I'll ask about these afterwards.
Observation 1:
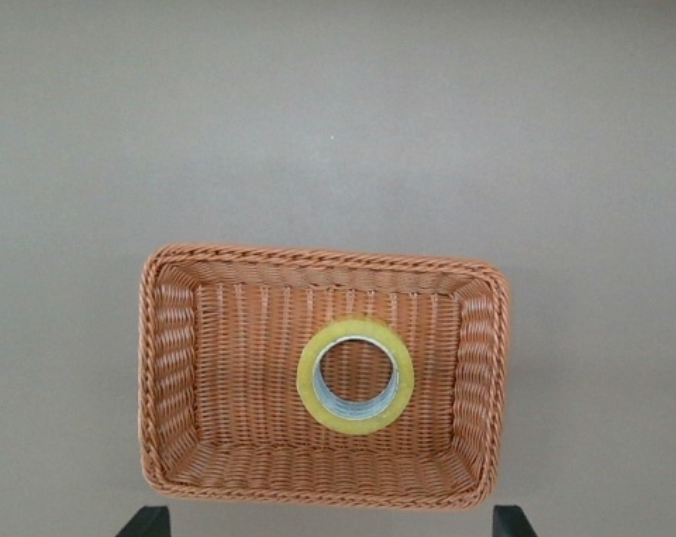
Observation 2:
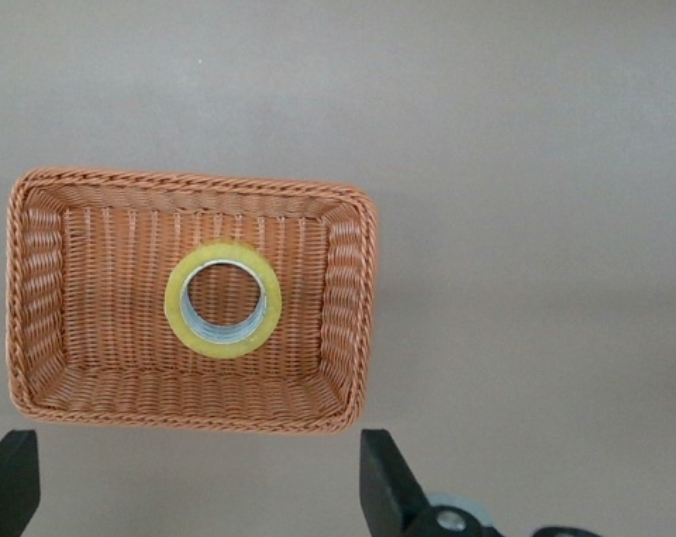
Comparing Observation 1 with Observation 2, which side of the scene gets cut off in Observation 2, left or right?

left

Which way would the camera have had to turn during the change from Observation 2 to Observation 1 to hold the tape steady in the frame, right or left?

right

